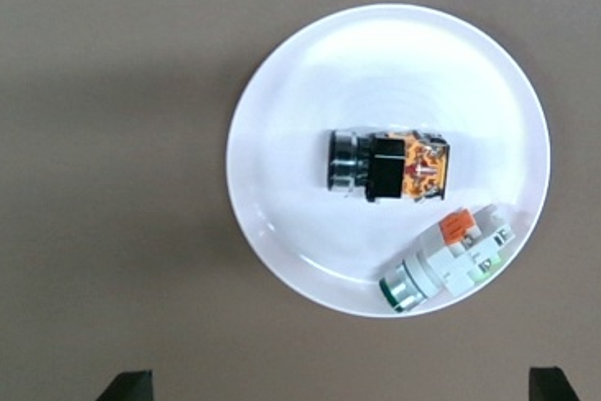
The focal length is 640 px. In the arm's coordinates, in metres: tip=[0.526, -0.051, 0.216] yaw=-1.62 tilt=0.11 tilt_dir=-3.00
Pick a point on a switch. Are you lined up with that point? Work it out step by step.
Switch: pixel (388, 165)
Spot straight below the gripper: (352, 180)
Error right in the image ≈ 0.021 m
Error up in the image ≈ 0.008 m
Image right, in the arm's axes = (cos(yaw), sin(yaw)) = (cos(-1.62), sin(-1.62)) = (-0.049, -0.999)
Image up, in the arm's axes = (-sin(yaw), cos(yaw)) = (0.999, -0.049)
Move = error right · image right + error up · image up = 0.021 · (-0.049, -0.999) + 0.008 · (0.999, -0.049) = (0.007, -0.021) m
Goal = tip + move = (0.526, -0.051) + (0.007, -0.021) = (0.533, -0.072) m
Distance to move = √(0.007² + (-0.021)²) = 0.022 m
Lined up (within 0.02 m)? 0.022 ≥ 0.02, so no
